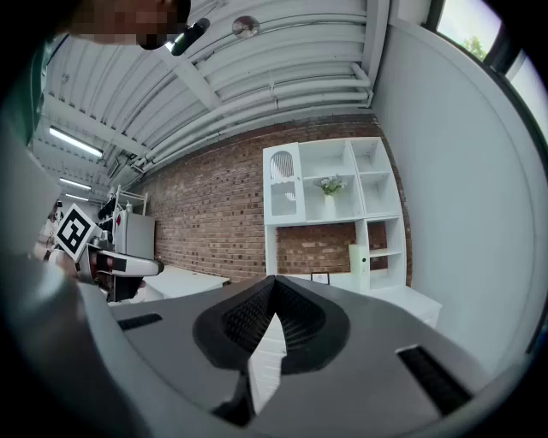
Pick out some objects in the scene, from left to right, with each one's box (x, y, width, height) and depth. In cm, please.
- white shelf cabinet: [263, 143, 43, 82]; 97.5 cm
- white shelf cabinet: [299, 139, 56, 40]; 119.3 cm
- white shelf cabinet: [303, 175, 61, 47]; 106.3 cm
- white vase with flowers: [316, 175, 31, 44]; 88.1 cm
- white shelf cabinet: [349, 138, 42, 36]; 104.2 cm
- white shelf cabinet: [360, 173, 40, 44]; 95.1 cm

